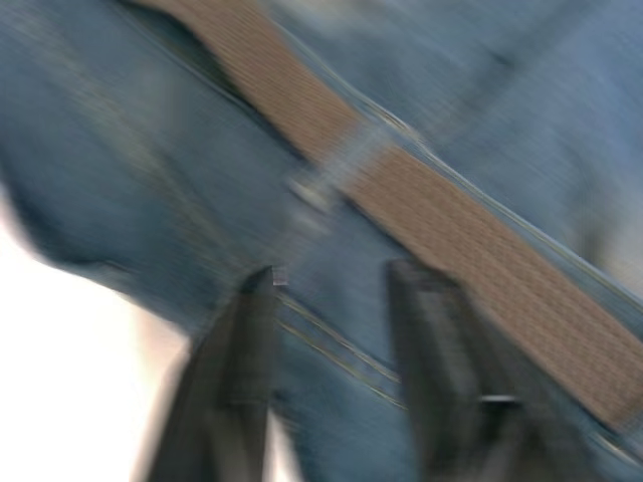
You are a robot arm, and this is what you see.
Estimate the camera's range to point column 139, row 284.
12.7 centimetres

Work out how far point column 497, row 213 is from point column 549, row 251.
1.9 centimetres

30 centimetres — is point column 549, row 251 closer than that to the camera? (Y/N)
Y

